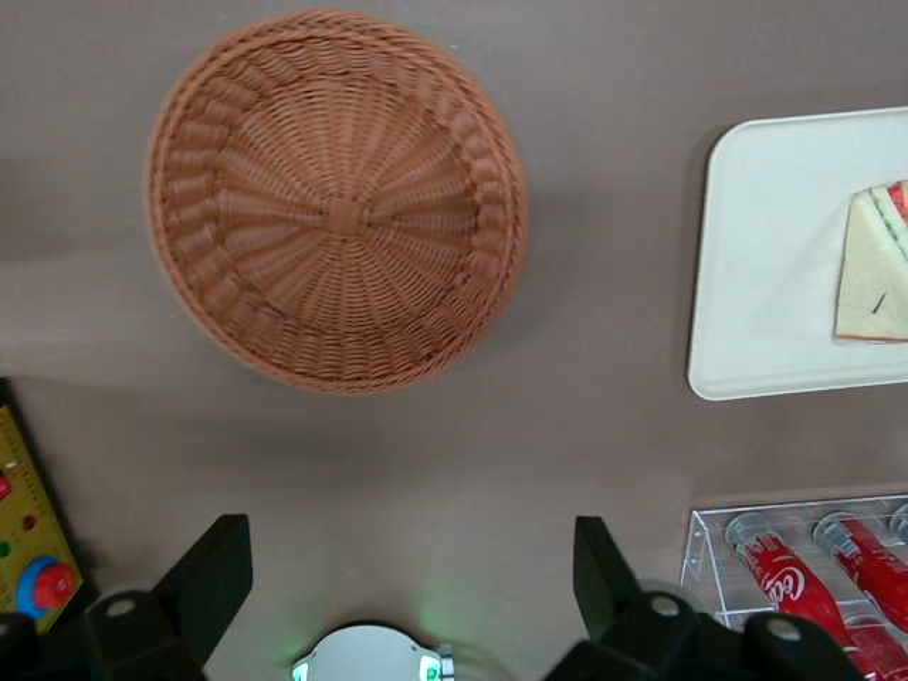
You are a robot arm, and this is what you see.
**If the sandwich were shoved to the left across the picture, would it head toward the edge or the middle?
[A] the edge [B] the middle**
B

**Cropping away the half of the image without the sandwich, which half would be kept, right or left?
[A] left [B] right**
B

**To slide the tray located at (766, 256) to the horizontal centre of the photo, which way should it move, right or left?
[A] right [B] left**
B

